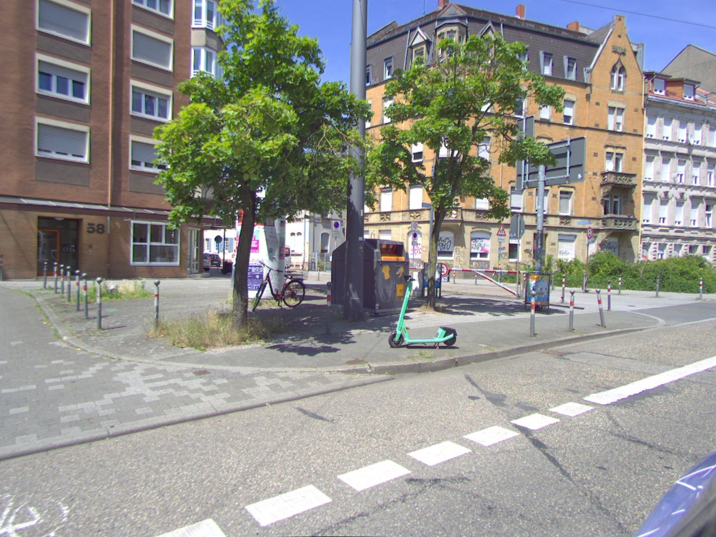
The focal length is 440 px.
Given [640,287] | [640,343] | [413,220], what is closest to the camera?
[640,343]

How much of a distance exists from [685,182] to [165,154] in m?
45.1

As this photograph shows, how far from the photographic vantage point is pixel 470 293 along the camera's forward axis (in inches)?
765

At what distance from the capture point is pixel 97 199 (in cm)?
2084

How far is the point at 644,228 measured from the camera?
38.0 meters

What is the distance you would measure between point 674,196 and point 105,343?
4544 centimetres

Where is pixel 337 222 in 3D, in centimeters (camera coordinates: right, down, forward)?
(-207, -443, 4444)

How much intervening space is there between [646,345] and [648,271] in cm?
1881

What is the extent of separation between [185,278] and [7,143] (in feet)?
32.7

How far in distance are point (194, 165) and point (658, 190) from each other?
41.9 meters

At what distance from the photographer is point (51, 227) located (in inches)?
865

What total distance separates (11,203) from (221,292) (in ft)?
37.6

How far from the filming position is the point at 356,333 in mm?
8376

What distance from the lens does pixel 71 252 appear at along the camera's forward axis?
21.0 m

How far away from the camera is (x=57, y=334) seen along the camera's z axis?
24.4ft

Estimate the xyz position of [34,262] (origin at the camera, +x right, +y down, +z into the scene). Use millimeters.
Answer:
(-16982, -308, 22398)

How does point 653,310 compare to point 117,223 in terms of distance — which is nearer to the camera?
point 653,310

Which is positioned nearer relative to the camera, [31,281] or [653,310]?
[653,310]

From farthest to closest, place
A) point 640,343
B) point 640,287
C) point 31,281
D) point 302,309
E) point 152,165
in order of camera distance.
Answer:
point 640,287 → point 31,281 → point 302,309 → point 640,343 → point 152,165

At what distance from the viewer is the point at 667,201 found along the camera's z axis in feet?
129

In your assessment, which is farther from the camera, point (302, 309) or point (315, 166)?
point (302, 309)

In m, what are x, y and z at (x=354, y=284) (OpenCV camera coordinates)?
(-0.08, 0.33, 9.81)

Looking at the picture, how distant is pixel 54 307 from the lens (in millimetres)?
10636
